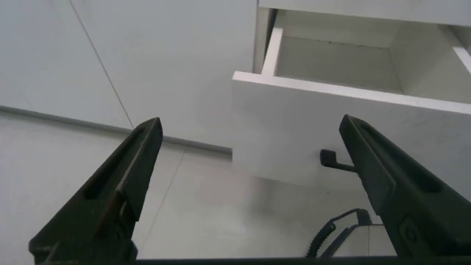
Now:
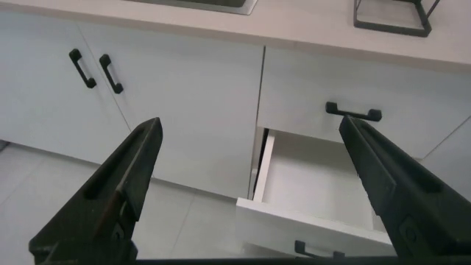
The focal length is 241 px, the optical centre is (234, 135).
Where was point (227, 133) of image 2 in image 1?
[219, 24]
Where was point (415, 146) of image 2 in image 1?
out of view
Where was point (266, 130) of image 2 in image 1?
[272, 18]
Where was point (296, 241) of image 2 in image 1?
[323, 151]
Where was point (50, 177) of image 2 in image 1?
[12, 138]
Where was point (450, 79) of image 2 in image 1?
out of view
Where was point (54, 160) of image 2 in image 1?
[18, 120]
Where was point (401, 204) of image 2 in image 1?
on the gripper
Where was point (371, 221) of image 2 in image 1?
hidden
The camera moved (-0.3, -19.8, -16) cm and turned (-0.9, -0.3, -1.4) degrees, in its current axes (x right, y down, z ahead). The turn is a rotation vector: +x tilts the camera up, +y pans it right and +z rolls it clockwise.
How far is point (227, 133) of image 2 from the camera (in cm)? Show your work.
In image 1: (219, 24)
Lens distortion: small
Without the rotation = (219, 24) rotated by (0.9, 0.3, 1.4) degrees = (223, 19)
Parallax in y = 19 - 133 = -114 px
Pixels from centre = 19 - 135 = -116 px
Depth = (focal length × move down - pixels from centre × move ahead) / parallax = (241 × (-19.8) - (-116) × (-16)) / (-114) = (-4771.8 - 1856) / (-114) = -6627.8 / (-114) = 58.1 cm
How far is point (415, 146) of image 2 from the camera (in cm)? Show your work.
In image 1: out of view, so can't triangulate
Depth ≈ 46.5 cm
